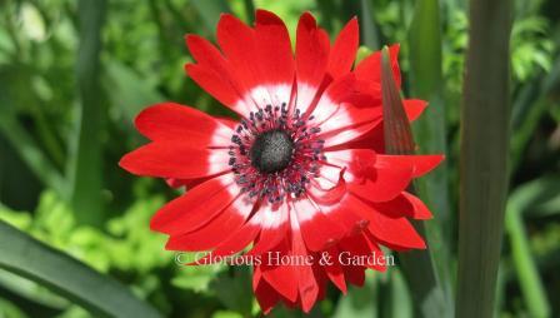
For my lab report, what is the width of the flower at pixel x=285, y=158 in cm?
=> around 6.7 centimeters
For my lab report, what is the width of the dark flower center at pixel x=275, y=153 in cm?
=> around 2.2 centimeters
For my lab report, what is the width of the black center disc at pixel x=271, y=152 in cm?
=> around 1.0 centimeters
For my lab report, what is the width of the red petal at pixel x=175, y=160 in cm?
=> around 0.8 centimeters
What's the distance to the flower at pixel x=285, y=158 from the camera position in cm?
=> around 29.4 centimeters
